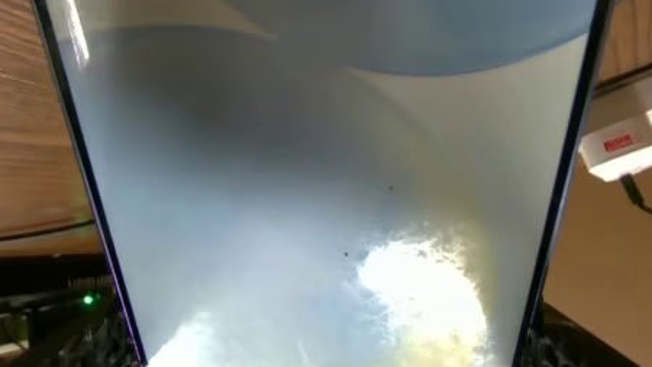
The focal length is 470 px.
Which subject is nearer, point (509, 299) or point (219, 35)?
point (219, 35)

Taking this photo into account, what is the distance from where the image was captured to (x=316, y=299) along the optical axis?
0.085 m

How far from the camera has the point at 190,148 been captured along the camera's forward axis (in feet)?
0.232

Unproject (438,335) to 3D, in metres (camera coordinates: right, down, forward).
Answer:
(0.021, 0.028, 0.088)

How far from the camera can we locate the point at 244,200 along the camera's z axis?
0.246ft

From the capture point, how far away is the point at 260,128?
0.069 metres

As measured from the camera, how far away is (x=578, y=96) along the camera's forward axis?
2.50 inches

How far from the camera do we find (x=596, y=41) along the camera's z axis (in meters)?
0.060

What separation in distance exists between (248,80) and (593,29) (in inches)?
1.82

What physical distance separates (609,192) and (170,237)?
755mm

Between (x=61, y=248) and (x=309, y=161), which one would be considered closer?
(x=309, y=161)

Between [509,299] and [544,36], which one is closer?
[544,36]

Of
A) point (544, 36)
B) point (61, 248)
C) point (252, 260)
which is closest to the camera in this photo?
point (544, 36)

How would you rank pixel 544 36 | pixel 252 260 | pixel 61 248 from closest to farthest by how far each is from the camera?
pixel 544 36
pixel 252 260
pixel 61 248

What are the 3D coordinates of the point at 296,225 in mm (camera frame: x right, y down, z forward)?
(-5, 7, 77)

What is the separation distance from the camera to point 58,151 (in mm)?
207

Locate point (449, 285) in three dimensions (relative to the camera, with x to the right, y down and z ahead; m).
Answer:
(0.021, 0.017, 0.082)

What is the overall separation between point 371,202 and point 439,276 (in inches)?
0.75

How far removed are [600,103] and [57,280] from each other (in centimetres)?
43.1

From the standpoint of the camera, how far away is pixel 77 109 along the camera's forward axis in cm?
6.8

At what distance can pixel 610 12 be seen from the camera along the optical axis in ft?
0.191

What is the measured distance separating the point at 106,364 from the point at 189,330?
0.048 ft

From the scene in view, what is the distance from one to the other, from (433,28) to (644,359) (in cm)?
77.9
